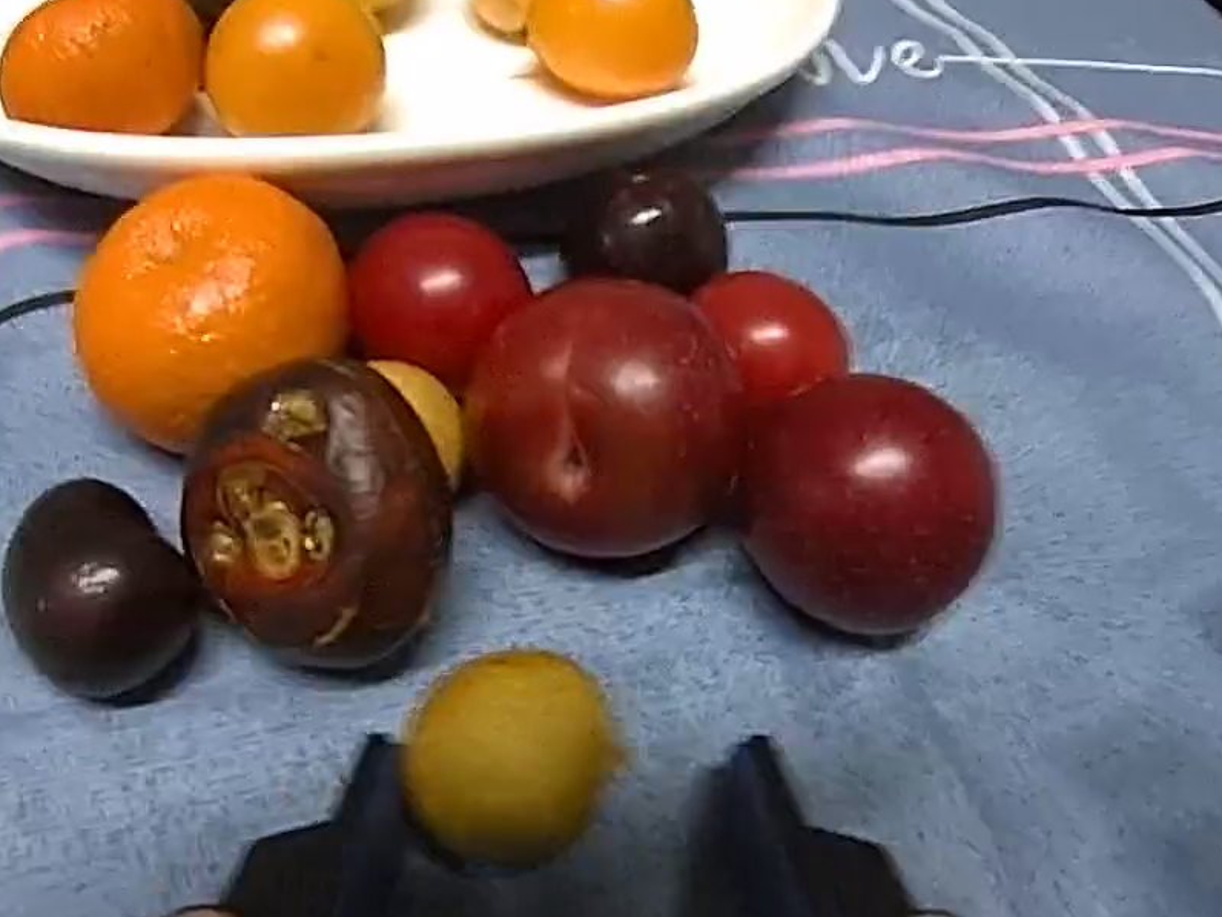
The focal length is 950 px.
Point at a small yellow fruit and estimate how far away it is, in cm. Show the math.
Pixel: (507, 751)
Edges: (457, 856), (558, 654)
Size in pixels = √((558 - 457)² + (856 - 654)²) = 226 px
Physical size ≈ 2.8 cm
Distance = focal length × physical size / size in pixels = 950 × 2.8 / 226 = 11.8 cm
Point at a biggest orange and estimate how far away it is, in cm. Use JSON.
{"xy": [218, 280], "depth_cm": 12.9}
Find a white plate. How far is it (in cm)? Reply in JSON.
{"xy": [533, 128], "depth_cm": 14.9}
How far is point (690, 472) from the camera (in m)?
0.129
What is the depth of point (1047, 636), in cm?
14.5
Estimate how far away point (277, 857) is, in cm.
9.0
